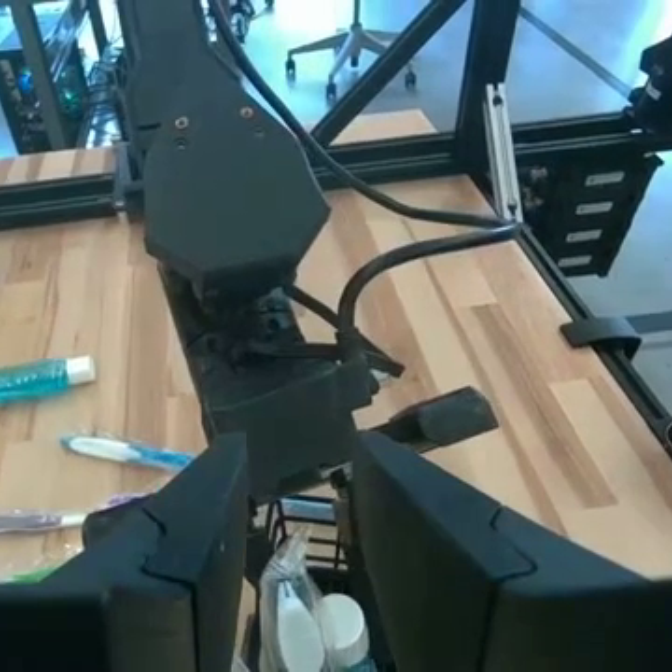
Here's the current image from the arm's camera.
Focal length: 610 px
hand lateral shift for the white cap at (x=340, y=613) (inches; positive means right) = 1
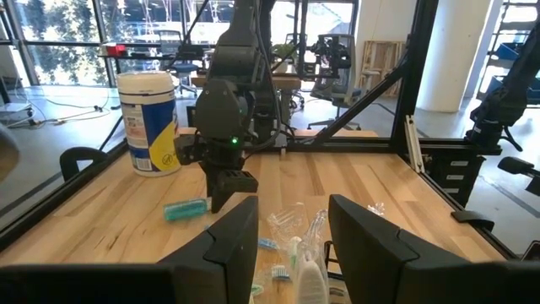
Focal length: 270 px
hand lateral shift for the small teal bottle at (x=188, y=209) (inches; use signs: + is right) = -6
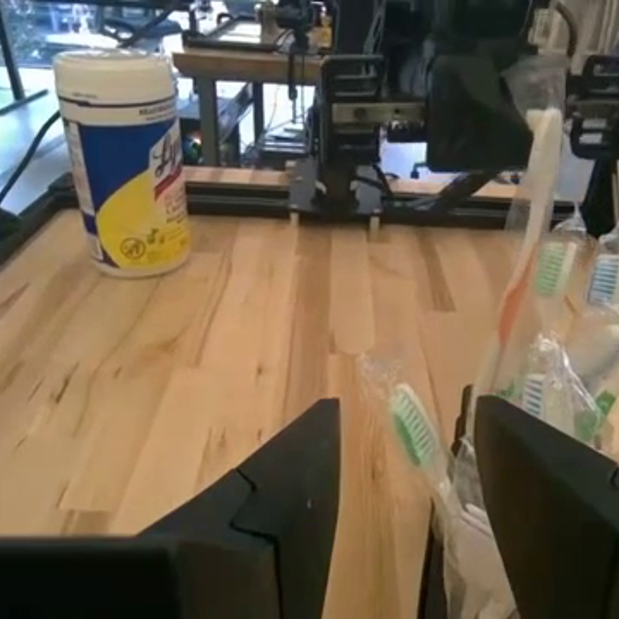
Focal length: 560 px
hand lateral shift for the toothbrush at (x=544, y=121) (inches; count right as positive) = 3
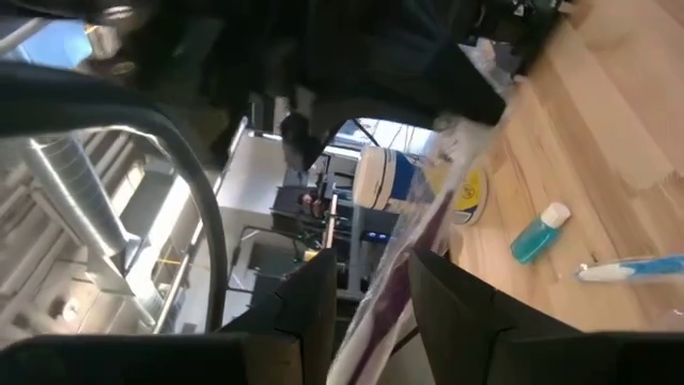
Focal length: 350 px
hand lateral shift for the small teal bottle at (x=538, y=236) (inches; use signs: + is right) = 9
